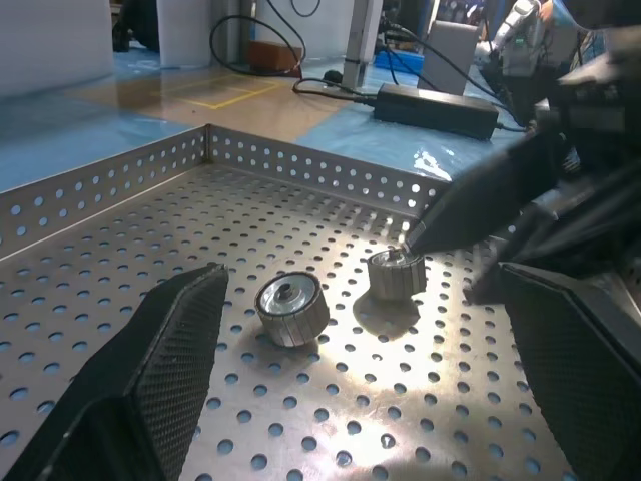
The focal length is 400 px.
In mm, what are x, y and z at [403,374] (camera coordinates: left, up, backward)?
(-41, -66, -193)

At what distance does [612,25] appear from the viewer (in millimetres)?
131

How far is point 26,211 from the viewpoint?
23.6 cm

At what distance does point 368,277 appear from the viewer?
0.245 metres

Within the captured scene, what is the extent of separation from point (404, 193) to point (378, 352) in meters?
0.184

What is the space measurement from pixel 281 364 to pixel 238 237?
0.393 feet

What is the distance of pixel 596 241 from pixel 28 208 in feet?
0.940

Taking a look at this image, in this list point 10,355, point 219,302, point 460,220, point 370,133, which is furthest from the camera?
point 370,133

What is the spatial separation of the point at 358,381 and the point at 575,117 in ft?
0.464

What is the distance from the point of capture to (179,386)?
2.80 inches

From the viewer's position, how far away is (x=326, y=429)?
0.162m

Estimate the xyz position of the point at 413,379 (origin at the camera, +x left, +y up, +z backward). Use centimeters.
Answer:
(-4.5, -6.8, -19.1)

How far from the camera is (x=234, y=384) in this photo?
0.573 feet

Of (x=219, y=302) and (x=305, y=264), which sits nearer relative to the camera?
(x=219, y=302)

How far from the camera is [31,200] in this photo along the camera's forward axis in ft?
0.776

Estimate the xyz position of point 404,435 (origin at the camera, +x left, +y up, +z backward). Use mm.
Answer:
(-35, -82, -163)

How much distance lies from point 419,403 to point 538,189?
0.106 meters

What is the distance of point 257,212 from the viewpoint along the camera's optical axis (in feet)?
1.048

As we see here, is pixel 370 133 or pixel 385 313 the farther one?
pixel 370 133

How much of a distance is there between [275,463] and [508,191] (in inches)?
5.38

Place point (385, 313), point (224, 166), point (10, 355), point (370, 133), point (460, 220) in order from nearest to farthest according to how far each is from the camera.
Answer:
point (460, 220) < point (10, 355) < point (385, 313) < point (224, 166) < point (370, 133)

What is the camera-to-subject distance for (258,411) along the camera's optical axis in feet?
0.539

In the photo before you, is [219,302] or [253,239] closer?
[219,302]
